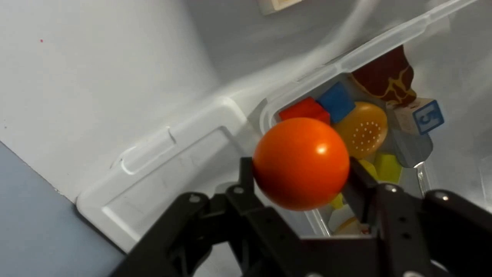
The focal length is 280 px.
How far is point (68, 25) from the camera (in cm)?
25.6
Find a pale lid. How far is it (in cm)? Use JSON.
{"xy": [154, 188], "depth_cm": 31.4}
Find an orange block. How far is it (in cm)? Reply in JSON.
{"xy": [301, 169], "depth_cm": 13.9}
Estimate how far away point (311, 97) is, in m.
0.30
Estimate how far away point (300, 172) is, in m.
0.14
